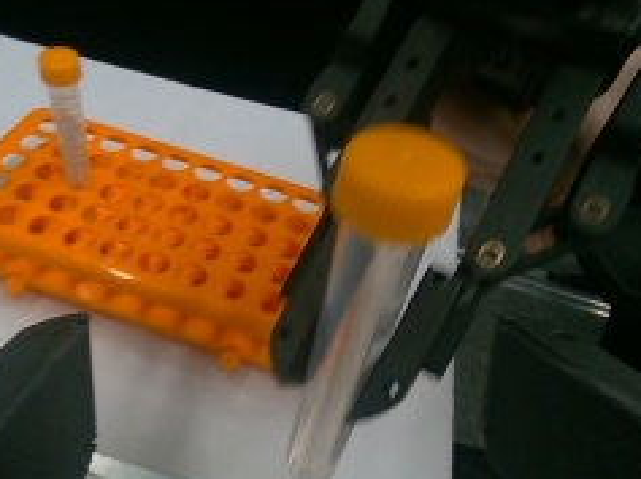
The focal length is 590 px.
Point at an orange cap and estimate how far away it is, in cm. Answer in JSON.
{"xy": [398, 182], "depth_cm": 9.4}
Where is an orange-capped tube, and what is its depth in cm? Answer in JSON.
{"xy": [60, 69], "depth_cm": 29.1}
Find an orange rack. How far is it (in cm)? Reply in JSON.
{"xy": [163, 247], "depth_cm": 33.4}
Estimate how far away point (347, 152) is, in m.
0.103
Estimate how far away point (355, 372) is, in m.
0.135
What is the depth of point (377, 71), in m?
0.146
